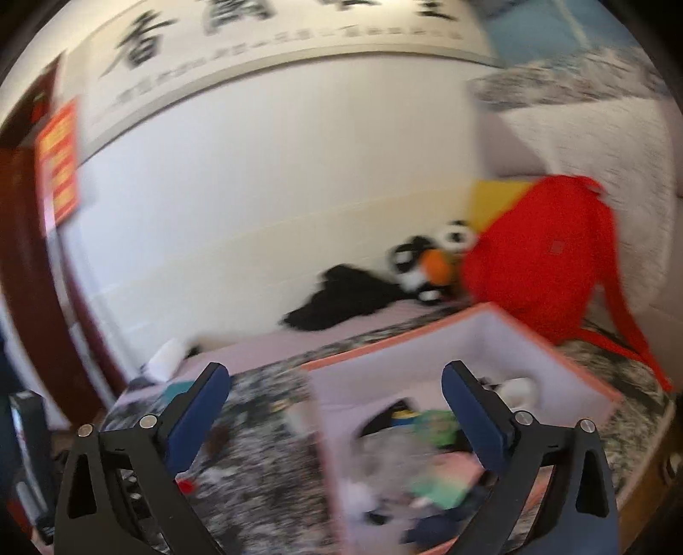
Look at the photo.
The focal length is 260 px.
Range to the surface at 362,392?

40.6 cm

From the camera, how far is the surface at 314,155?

71.3 cm

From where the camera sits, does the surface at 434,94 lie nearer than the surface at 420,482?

nope

